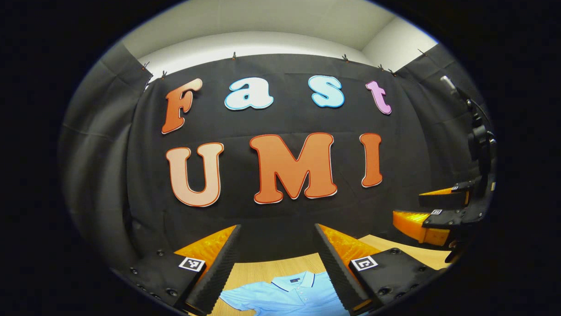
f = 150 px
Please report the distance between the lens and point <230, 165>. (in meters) about 0.600m
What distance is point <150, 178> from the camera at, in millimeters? about 571mm
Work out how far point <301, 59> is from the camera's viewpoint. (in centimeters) about 70.9cm
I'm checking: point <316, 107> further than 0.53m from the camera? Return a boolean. true
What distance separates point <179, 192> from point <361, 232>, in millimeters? about 1012mm
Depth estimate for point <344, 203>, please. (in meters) about 0.641m
